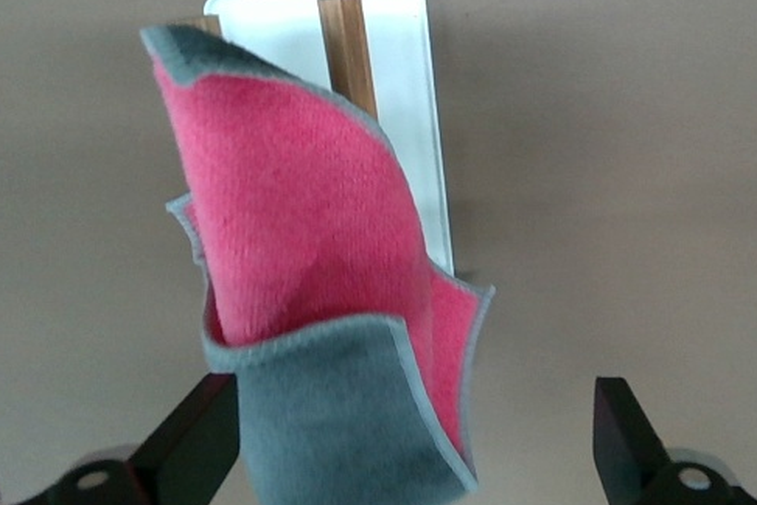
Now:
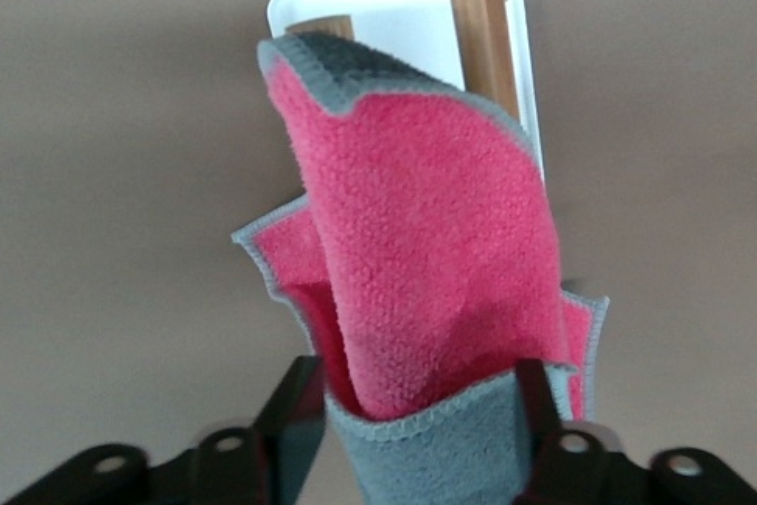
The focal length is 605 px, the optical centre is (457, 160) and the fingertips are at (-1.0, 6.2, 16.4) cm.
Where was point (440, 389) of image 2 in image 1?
[286, 326]
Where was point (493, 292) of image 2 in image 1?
[344, 253]
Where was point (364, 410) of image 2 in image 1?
[223, 339]
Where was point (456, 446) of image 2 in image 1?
[297, 377]
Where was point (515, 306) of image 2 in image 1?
[365, 268]
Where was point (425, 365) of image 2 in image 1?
[273, 305]
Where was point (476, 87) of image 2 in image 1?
[336, 83]
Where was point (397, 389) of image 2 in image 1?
[247, 321]
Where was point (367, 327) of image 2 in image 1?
[222, 266]
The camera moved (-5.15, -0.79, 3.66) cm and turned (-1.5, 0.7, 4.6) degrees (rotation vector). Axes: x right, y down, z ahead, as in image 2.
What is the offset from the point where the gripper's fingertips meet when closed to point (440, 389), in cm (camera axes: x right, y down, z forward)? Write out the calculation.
In image 1: (286, 326)
Lens distortion: small
With the camera's turn undone = (286, 326) rotated by (1.5, -0.7, -4.6) degrees = (292, 323)
Disparity in x = 292 - 440 = -148 px
Pixels from centre = 292 - 457 = -165 px
Depth = (focal length * move right - pixels from centre * move ahead) / disparity = (605 * (-5.15) - (-165) * 3.66) / (-148) = (-3115.75 - (-603.9)) / (-148) = -2511.85 / (-148) = 17.0 cm
Right of the camera = (x - centre x) * depth / focal length = (440 - 457) * 17.0 / 605 = -0.5 cm
Down from the camera = (y - centre y) * depth / focal length = (389 - 160) * 17.0 / 605 = 6.4 cm
From the fingertips = (right, down, depth) - fingertips = (-0.5, 6.4, 17.0) - (-1.0, 6.2, 16.4) = (0.5, 0.2, 0.6) cm
Between the fingers? maybe
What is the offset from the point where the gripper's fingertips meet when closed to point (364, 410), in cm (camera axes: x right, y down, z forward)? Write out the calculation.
In image 1: (223, 339)
Lens distortion: small
With the camera's turn undone = (223, 339) rotated by (1.5, -0.7, -4.6) degrees = (231, 341)
Disparity in x = 231 - 364 = -133 px
Pixels from centre = 231 - 457 = -226 px
Depth = (focal length * move right - pixels from centre * move ahead) / disparity = (605 * (-5.15) - (-226) * 3.66) / (-133) = (-3115.75 - (-827.16)) / (-133) = -2288.59 / (-133) = 17.2 cm
Right of the camera = (x - centre x) * depth / focal length = (364 - 457) * 17.2 / 605 = -2.6 cm
Down from the camera = (y - centre y) * depth / focal length = (410 - 160) * 17.2 / 605 = 7.1 cm
From the fingertips = (right, down, depth) - fingertips = (-2.6, 7.1, 17.2) - (-1.0, 6.2, 16.4) = (-1.6, 0.9, 0.8) cm
Between the fingers? maybe
